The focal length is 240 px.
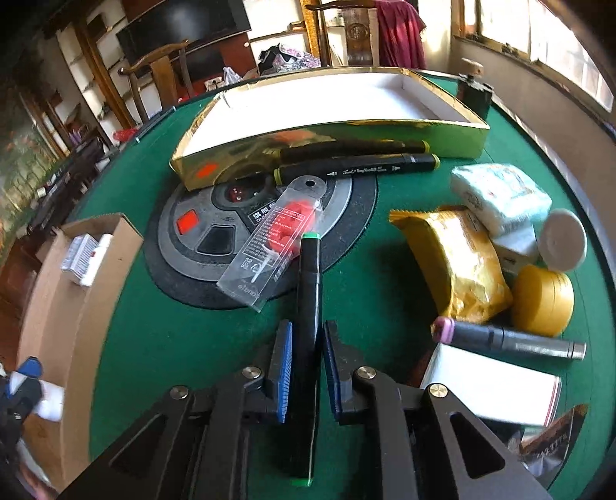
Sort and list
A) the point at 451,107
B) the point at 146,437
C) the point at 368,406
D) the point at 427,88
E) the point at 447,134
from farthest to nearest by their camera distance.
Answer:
the point at 427,88 > the point at 451,107 > the point at 447,134 > the point at 368,406 > the point at 146,437

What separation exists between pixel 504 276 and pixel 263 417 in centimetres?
15.4

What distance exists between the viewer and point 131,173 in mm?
300

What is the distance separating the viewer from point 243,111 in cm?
31.0

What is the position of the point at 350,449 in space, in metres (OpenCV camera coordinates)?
(0.024, 0.095, 0.093)

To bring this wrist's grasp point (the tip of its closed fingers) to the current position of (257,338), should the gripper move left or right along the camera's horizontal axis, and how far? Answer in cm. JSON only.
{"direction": "left", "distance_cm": 2.9}

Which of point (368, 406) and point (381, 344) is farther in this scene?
point (381, 344)

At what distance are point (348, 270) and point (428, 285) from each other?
51mm

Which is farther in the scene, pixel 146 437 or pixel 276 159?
pixel 276 159

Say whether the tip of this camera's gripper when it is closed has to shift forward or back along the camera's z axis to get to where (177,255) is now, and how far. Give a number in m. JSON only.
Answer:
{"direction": "forward", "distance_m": 0.048}

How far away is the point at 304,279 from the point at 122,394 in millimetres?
170

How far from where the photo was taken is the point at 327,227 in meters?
0.165

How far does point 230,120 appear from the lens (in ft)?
0.984

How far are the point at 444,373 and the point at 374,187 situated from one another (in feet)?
0.478

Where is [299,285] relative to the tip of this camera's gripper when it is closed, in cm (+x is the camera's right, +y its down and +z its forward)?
(-0.4, -2.5, 0.2)

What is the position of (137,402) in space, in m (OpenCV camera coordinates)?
(-0.122, 0.100, 0.118)

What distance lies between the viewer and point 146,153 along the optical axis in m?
0.330

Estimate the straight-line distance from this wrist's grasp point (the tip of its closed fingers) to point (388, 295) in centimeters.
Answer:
5.2

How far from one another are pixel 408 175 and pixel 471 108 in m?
0.215

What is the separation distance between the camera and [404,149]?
0.586 ft

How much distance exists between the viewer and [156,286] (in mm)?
167

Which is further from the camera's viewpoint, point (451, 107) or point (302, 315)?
point (451, 107)

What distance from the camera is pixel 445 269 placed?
106 millimetres

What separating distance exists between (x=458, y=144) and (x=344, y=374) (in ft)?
0.736

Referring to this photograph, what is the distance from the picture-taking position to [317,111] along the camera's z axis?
0.263 m

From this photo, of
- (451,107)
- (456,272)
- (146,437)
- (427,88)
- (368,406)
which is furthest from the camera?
(427,88)

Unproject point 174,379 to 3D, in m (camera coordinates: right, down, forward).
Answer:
(-0.085, 0.075, 0.126)
